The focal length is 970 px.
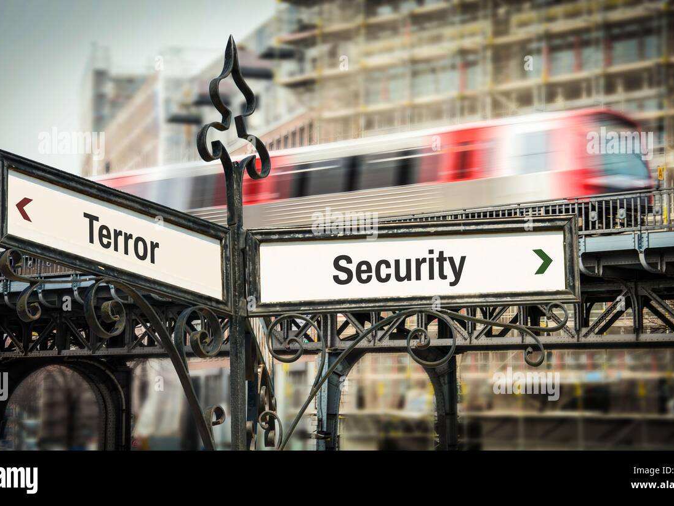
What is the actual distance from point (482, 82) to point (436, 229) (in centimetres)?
6010

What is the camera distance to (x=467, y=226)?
3920mm

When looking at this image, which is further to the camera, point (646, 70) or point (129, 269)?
point (646, 70)

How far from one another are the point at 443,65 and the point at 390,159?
40.1 m

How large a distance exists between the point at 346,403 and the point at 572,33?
27.5m

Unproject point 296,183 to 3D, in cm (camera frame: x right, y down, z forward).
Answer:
(-117, -200, 2804)

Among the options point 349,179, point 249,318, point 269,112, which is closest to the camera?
point 249,318

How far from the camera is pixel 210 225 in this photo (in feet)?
12.4

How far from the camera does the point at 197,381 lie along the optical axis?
60.9 meters

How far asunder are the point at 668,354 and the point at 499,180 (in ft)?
112

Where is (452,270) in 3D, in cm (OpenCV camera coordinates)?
(46, 7, 386)

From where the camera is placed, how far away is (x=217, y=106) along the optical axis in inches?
150

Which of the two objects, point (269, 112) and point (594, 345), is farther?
point (269, 112)

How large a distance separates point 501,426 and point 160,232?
5864 centimetres

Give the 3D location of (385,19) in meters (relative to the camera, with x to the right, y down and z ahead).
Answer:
(3.42, -16.40, 68.48)

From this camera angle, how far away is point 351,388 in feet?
207

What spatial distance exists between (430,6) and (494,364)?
2502 centimetres

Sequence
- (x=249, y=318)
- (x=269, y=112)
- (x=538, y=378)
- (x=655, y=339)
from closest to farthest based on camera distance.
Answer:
(x=249, y=318) → (x=655, y=339) → (x=538, y=378) → (x=269, y=112)

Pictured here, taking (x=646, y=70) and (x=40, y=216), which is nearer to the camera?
(x=40, y=216)

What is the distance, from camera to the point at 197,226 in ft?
12.4

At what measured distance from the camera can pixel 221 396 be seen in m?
60.1

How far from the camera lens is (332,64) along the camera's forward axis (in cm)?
7082

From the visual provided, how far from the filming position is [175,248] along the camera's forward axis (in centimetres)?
372
